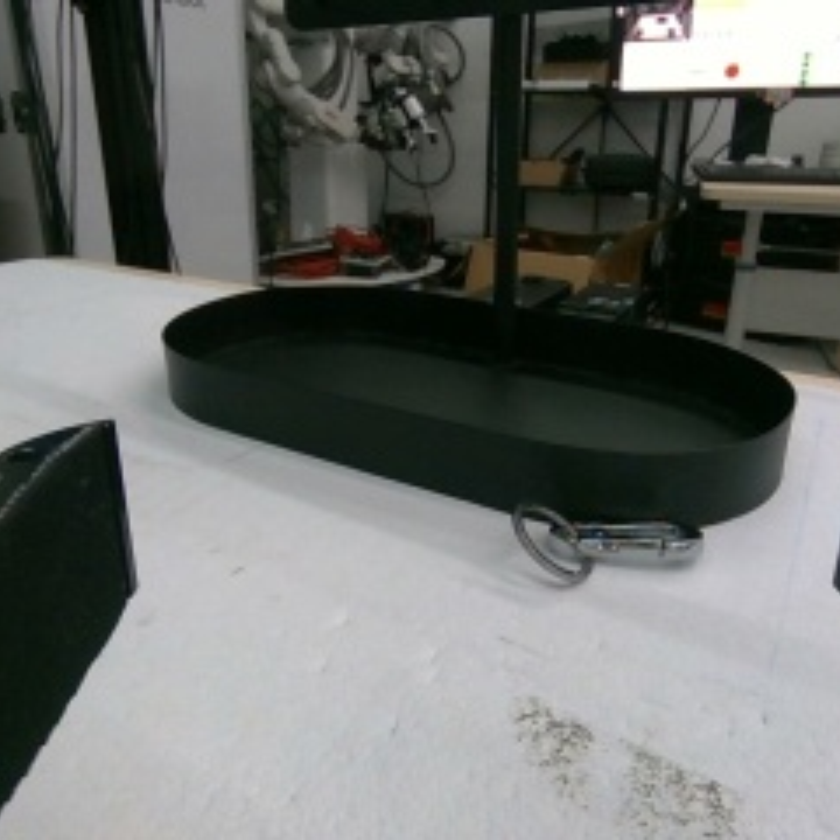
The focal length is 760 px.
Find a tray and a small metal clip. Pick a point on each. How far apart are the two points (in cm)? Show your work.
Tray: pixel (575, 414), depth ≈ 34.9 cm
Small metal clip: pixel (589, 540), depth ≈ 23.8 cm
Offset in the image plane ≈ 4.5 cm
Depth offset = 34.9 - 23.8 = 11.1 cm
Straight-line distance = √(offset in the image plane² + depth offset²) = √(4.5² + 11.1²) = 12.0 cm
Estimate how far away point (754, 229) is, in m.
1.618
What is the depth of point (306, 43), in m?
2.876
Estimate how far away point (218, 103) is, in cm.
250.7
